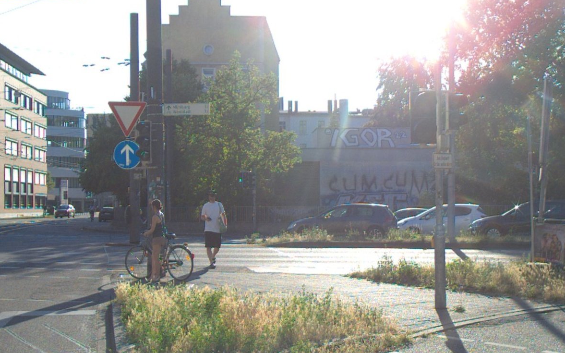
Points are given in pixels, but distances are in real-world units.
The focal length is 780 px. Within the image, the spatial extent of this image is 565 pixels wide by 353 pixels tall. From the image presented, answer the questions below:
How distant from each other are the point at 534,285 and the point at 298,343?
6.67m

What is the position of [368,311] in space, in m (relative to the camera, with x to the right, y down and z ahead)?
(1.09, 1.65, 9.82)

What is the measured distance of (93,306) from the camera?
477 inches

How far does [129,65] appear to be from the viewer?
28.8 m

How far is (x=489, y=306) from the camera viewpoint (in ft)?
37.9

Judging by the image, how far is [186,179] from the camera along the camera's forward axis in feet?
149

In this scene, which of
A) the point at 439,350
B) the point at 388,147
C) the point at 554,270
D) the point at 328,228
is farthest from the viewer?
the point at 388,147

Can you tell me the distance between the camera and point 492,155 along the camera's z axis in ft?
141

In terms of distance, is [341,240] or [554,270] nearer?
[554,270]

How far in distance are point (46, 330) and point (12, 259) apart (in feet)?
42.0

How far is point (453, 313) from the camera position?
425 inches

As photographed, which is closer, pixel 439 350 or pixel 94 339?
pixel 439 350

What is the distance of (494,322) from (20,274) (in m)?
11.2

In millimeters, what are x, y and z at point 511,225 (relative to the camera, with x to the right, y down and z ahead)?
(8070, 1628, 27123)

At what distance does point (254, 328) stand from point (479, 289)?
6945 mm

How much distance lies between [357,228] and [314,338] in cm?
2038

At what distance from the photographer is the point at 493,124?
4186cm

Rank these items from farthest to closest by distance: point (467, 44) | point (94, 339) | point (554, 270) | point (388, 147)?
point (467, 44)
point (388, 147)
point (554, 270)
point (94, 339)

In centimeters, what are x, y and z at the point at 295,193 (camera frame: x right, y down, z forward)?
(99, 120, 5693)

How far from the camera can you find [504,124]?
44.2m

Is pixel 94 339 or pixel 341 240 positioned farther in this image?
pixel 341 240

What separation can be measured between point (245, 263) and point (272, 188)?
31.9 m

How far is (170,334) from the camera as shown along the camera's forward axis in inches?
294
